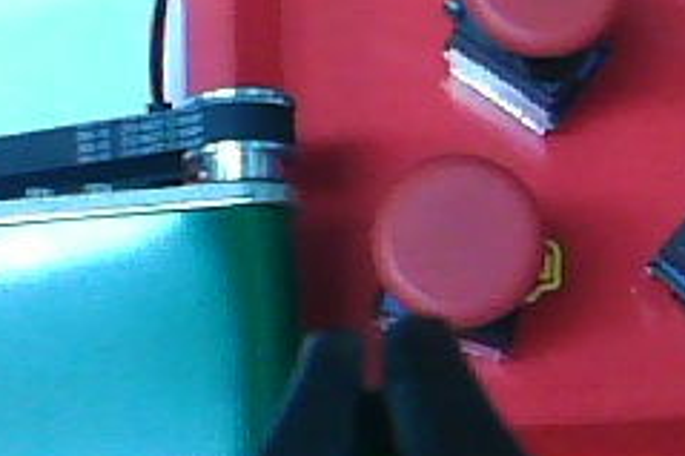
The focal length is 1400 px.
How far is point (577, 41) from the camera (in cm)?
31.6
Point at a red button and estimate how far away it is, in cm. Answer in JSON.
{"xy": [454, 242], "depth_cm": 30.1}
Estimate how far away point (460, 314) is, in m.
0.298
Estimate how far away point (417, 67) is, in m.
0.393
